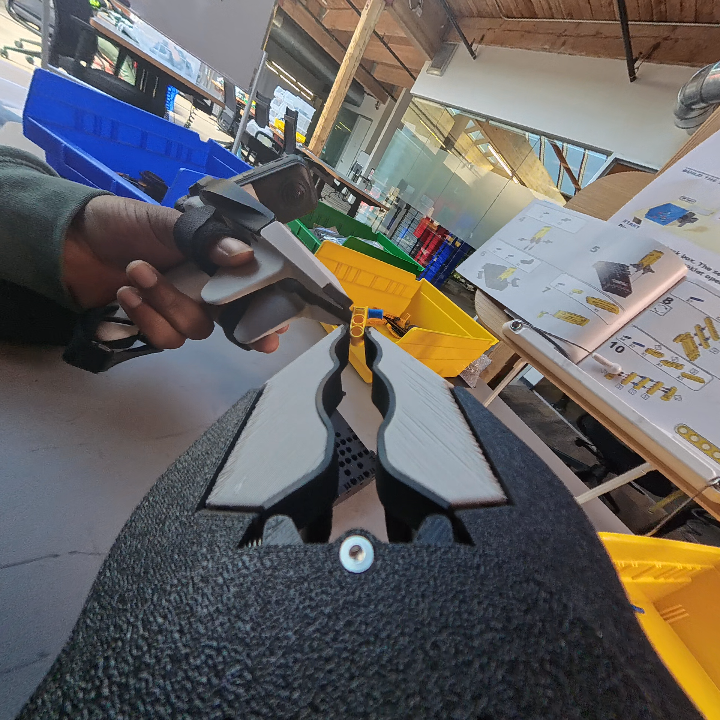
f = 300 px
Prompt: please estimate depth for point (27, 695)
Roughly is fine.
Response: The camera sees point (27, 695) at a depth of 11 cm.

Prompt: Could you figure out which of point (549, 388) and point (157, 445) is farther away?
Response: Of point (549, 388) and point (157, 445), the more distant from the viewpoint is point (549, 388).

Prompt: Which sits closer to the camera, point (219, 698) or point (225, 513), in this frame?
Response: Between point (219, 698) and point (225, 513), the one more in the foreground is point (219, 698).

